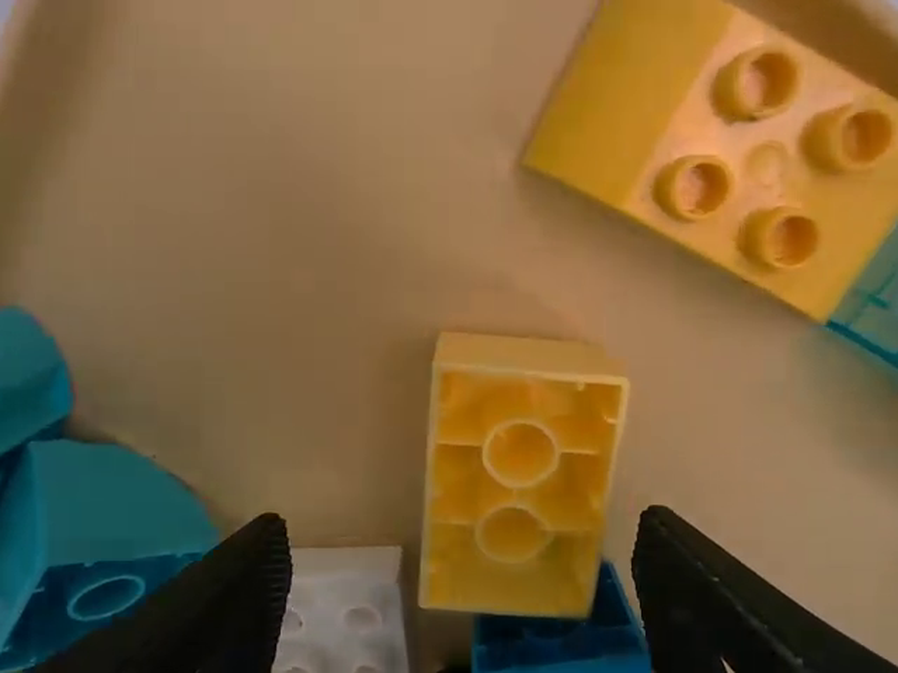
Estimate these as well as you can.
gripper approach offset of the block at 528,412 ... 1.1 centimeters
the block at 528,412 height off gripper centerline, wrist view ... up 1.9 centimeters
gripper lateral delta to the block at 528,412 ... right 1.1 centimeters
